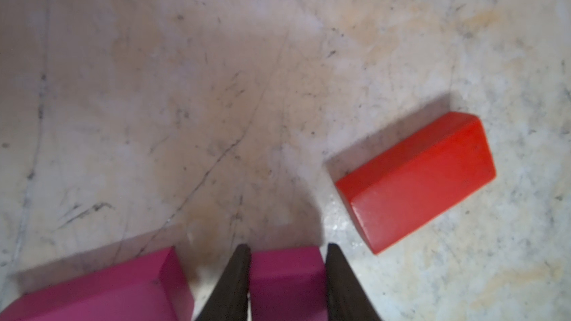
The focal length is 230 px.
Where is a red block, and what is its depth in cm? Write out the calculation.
Pixel: (425, 174)
Edge pixels: (353, 219), (485, 137)
Span in the image = sqrt((485 - 353)**2 + (219 - 137)**2) = 155 px
Physical span ~ 6.2 cm
Depth = focal length * physical span / span in the image = 230 * 6.2 / 155 = 9.2 cm
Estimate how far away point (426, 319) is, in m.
0.120
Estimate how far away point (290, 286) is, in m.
0.083
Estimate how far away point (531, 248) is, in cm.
12.2
